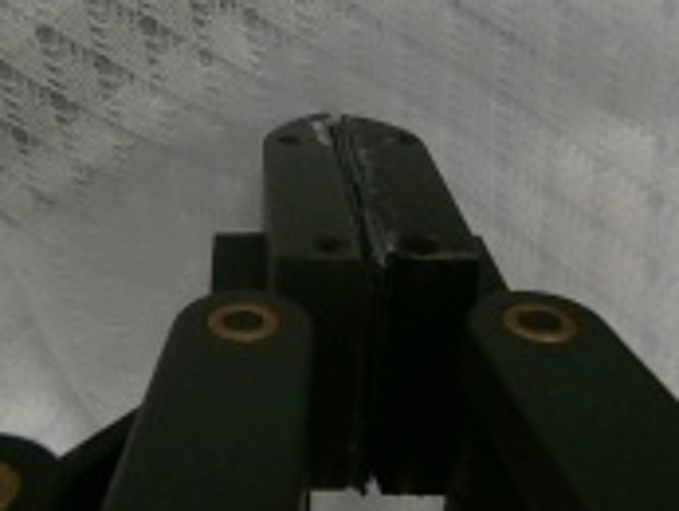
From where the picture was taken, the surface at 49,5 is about 4.5 inches away.
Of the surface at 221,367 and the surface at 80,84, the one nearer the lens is the surface at 221,367.
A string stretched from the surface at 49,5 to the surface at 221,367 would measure 2.8 inches.
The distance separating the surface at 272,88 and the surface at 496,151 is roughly 1.4 inches.
